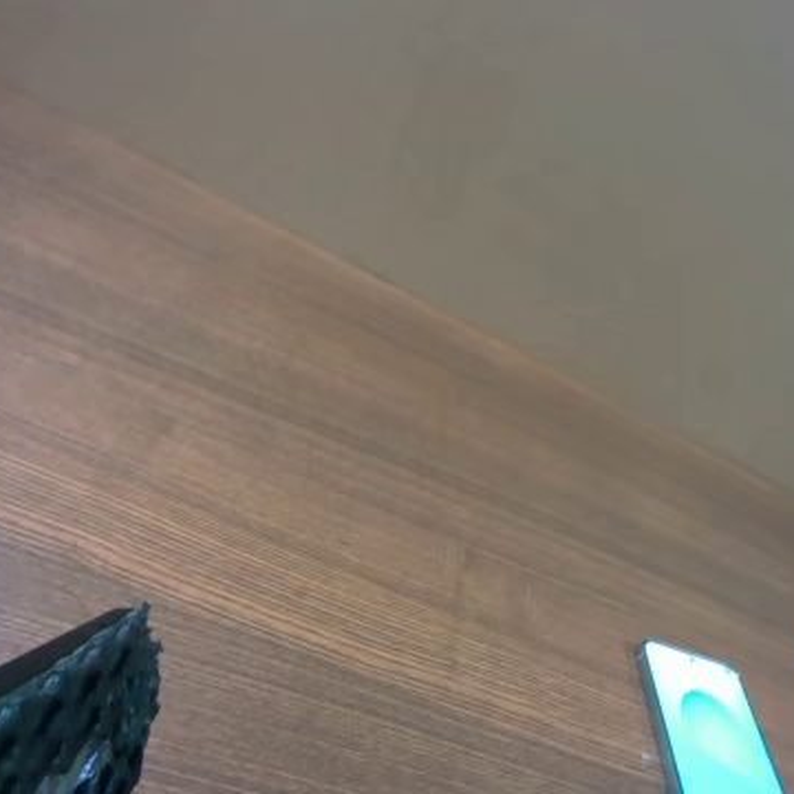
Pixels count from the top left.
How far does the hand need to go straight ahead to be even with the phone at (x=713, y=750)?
Around 17.1 cm forward.
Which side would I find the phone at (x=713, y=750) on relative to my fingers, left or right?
Right, that's it.
